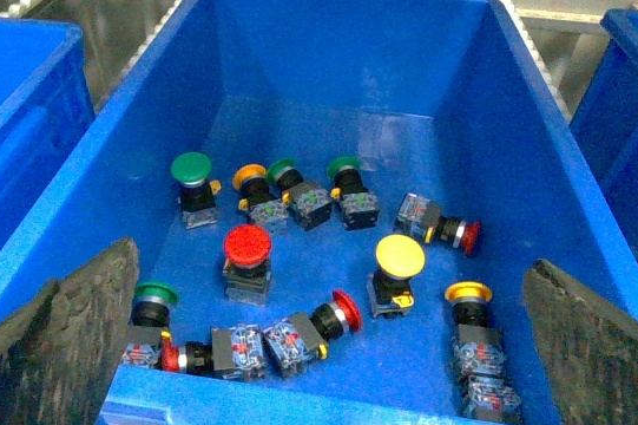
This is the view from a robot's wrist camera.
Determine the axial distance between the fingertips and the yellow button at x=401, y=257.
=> To be level with the yellow button at x=401, y=257, the gripper must still advance 8.8 inches.
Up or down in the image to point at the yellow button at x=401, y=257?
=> To point straight at the yellow button at x=401, y=257, the robot's hand shifts in its camera picture down.
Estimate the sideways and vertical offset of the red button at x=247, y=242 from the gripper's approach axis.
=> The alignment correction needed for the red button at x=247, y=242 in gripper coordinates is 1.7 inches to the left and 7.6 inches down.
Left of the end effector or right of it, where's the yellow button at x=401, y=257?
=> With the gripper as reference, the yellow button at x=401, y=257 sits to the right.
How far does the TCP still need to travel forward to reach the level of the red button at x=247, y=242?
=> The fingertips would come level with the red button at x=247, y=242 after a forward move of 9.2 inches.
